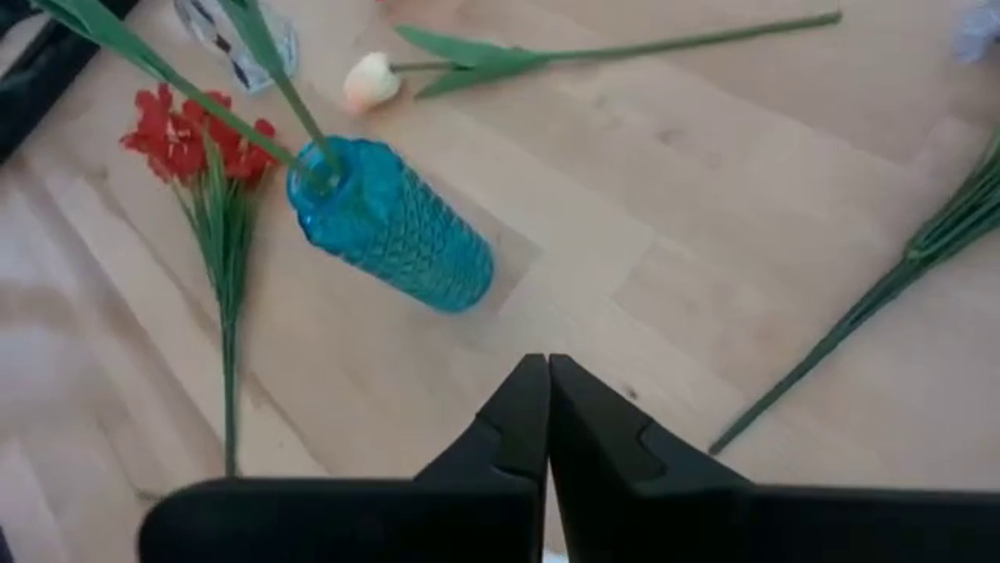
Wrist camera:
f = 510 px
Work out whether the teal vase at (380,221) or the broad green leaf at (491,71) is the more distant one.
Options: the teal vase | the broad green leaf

the broad green leaf

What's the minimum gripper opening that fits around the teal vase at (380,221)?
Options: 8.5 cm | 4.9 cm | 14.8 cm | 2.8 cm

4.9 cm

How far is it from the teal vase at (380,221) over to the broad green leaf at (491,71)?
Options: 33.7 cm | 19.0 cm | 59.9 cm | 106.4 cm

19.0 cm

